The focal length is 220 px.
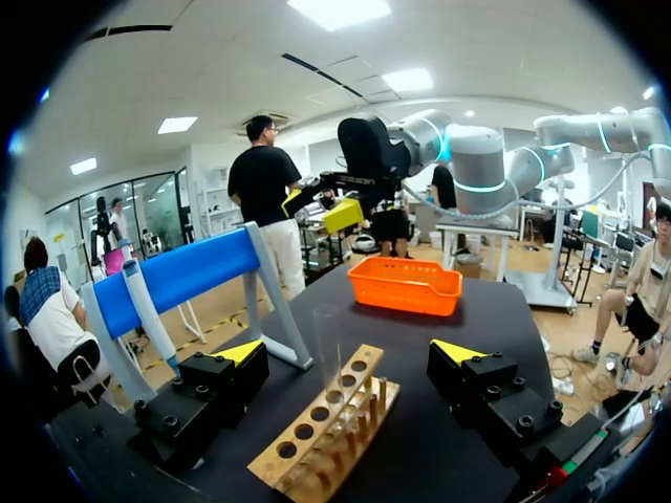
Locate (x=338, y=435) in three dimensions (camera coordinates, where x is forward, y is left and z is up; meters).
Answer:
(0.231, 0.010, -0.233)

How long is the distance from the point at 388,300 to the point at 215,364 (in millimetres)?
516

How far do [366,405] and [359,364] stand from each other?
7.5cm

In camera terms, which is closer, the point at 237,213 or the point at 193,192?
the point at 193,192

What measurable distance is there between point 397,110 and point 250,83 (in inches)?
104.84

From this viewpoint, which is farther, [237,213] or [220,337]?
[237,213]

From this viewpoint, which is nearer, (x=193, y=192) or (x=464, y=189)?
(x=464, y=189)

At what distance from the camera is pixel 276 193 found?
4.237 ft

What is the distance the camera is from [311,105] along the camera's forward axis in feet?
10.225

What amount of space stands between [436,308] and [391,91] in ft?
11.791

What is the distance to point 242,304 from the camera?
2.225 m

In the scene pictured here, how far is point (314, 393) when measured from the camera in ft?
1.066

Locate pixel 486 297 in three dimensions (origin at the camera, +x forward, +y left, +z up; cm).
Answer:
(54.8, -41.1, -10.4)

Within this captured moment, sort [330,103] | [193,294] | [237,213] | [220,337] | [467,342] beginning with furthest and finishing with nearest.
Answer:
[237,213] → [330,103] → [220,337] → [467,342] → [193,294]

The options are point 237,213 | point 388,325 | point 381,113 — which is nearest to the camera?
point 388,325

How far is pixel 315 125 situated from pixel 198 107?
8.145 ft

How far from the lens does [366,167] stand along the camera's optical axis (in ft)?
0.927

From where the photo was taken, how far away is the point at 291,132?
166.33 inches

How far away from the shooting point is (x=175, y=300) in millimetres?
220

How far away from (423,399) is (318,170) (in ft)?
21.204

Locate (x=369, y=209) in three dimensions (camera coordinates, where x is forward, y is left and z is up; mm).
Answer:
(233, -26, 56)

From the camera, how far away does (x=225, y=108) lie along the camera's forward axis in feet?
7.893

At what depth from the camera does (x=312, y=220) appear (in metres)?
2.231
